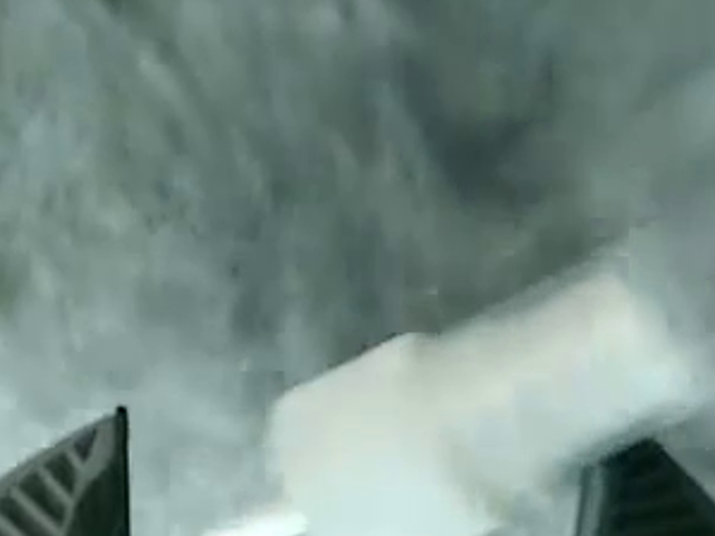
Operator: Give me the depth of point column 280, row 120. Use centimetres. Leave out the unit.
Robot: 13.1
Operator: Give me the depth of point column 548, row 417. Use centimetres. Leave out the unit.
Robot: 13.0
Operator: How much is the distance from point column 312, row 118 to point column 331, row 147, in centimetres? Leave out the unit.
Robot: 0.4
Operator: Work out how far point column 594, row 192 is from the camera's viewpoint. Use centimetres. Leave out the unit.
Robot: 12.6
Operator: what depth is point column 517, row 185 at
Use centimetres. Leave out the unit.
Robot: 12.8
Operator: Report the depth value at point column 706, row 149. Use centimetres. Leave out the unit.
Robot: 12.1
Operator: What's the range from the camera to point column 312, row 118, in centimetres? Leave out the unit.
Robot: 13.0
